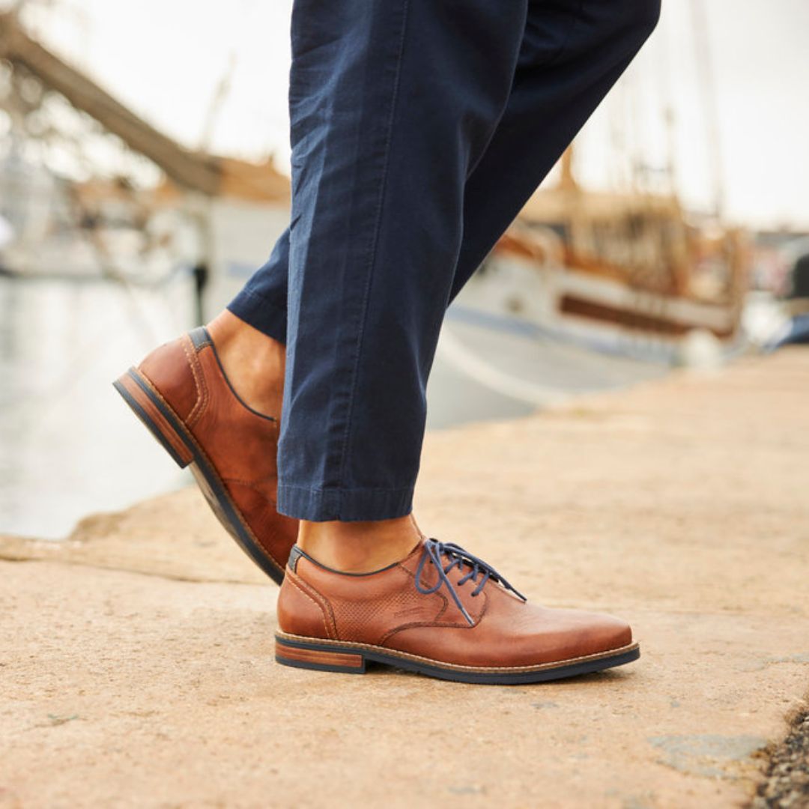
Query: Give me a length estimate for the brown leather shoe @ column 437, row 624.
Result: Approximately 0.30 m
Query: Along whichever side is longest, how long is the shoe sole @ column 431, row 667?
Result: Approximately 0.30 m
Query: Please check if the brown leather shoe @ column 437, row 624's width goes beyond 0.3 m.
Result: No
